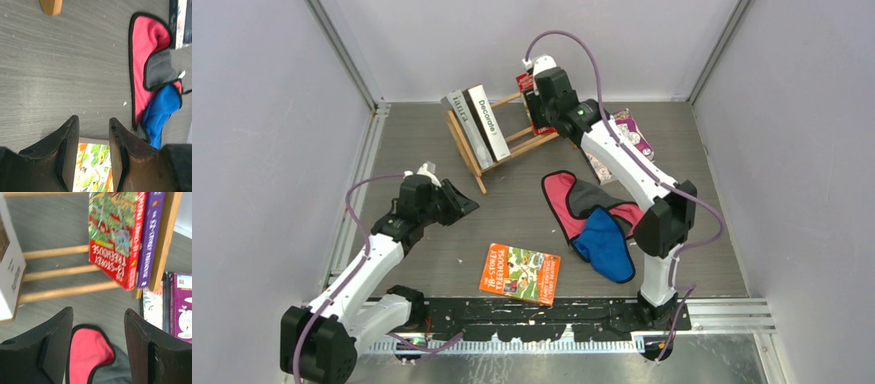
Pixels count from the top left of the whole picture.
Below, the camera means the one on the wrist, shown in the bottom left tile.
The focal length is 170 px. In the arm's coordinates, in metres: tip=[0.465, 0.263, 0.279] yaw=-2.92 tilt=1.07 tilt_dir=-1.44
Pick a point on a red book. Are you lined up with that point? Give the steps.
Red book: at (115, 236)
Where the gripper would land if lowered straight down: (81, 319)
Error right in the picture ≈ 0.046 m
Error up in the picture ≈ 0.130 m
Picture right, in the arm's axes = (cos(yaw), sin(yaw)) = (cos(-2.92), sin(-2.92)) = (-0.976, -0.220)
Picture up, in the arm's axes = (-sin(yaw), cos(yaw)) = (0.220, -0.976)
Move = error right × picture right + error up × picture up = 0.046 × (-0.976, -0.220) + 0.130 × (0.220, -0.976) = (-0.016, -0.137) m
Goal = tip + move = (0.465, 0.263) + (-0.016, -0.137) = (0.449, 0.126) m
Length of the move = √((-0.016)² + (-0.137)²) = 0.138 m
Lined up (within 0.02 m)? 0.138 ≥ 0.02, so no
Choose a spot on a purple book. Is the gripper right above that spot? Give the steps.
Purple book: at (151, 232)
Where the gripper would land if lowered straight down: (81, 319)
Error right in the picture ≈ 0.087 m
Error up in the picture ≈ 0.116 m
Picture right, in the arm's axes = (cos(yaw), sin(yaw)) = (cos(-2.92), sin(-2.92)) = (-0.976, -0.220)
Picture up, in the arm's axes = (-sin(yaw), cos(yaw)) = (0.220, -0.976)
Move = error right × picture right + error up × picture up = 0.087 × (-0.976, -0.220) + 0.116 × (0.220, -0.976) = (-0.059, -0.132) m
Goal = tip + move = (0.465, 0.263) + (-0.059, -0.132) = (0.406, 0.131) m
Length of the move = √((-0.059)² + (-0.132)²) = 0.145 m
Lined up (within 0.02 m)? 0.145 ≥ 0.02, so no
